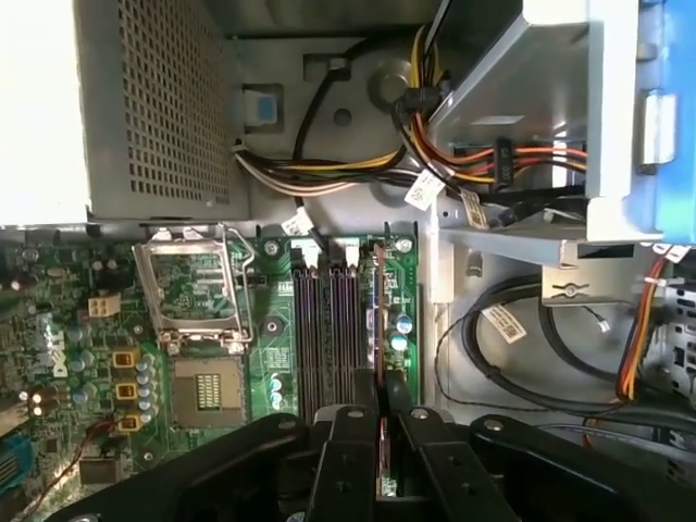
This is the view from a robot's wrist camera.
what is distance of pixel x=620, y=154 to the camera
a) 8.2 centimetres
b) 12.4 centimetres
a)

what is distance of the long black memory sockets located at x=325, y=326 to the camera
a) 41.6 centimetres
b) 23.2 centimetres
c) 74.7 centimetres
b)

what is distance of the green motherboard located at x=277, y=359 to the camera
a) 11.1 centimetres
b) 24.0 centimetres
b)

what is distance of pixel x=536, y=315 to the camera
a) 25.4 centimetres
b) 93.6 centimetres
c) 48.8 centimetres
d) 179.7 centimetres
a)

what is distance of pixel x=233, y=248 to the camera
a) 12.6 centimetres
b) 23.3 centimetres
b)

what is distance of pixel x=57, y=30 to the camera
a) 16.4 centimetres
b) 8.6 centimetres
b)

